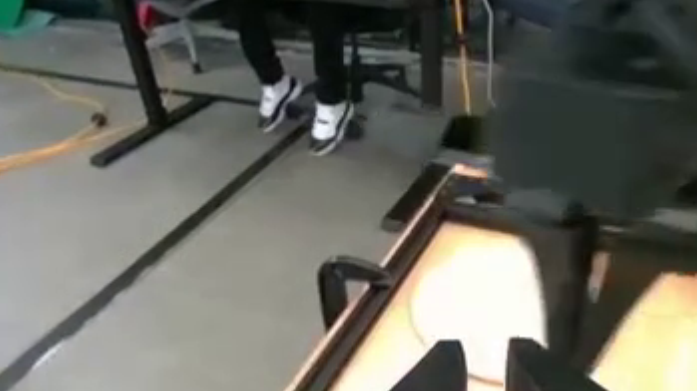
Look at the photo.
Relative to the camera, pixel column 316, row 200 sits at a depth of 2.38 metres.
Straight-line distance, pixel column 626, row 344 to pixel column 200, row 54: 3.44 metres.
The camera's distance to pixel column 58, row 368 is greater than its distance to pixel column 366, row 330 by 1.16 metres.
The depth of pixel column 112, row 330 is 1.88 metres.
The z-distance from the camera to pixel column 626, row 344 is 0.56 metres.
